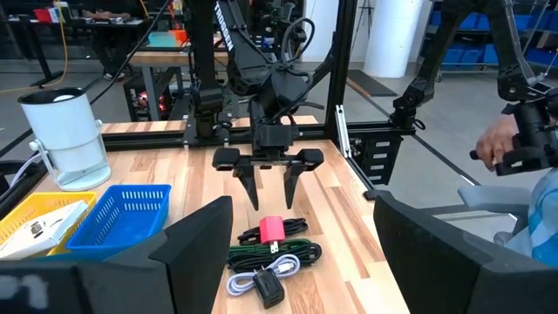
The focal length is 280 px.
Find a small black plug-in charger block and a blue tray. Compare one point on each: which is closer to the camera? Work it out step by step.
Small black plug-in charger block: at (266, 280), depth ≈ 39.3 cm
Blue tray: at (126, 218), depth ≈ 52.5 cm
Compare the depths: 39.3 < 52.5
Closer: small black plug-in charger block
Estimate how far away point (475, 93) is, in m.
4.437
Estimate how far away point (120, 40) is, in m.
3.817
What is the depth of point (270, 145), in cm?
44.8
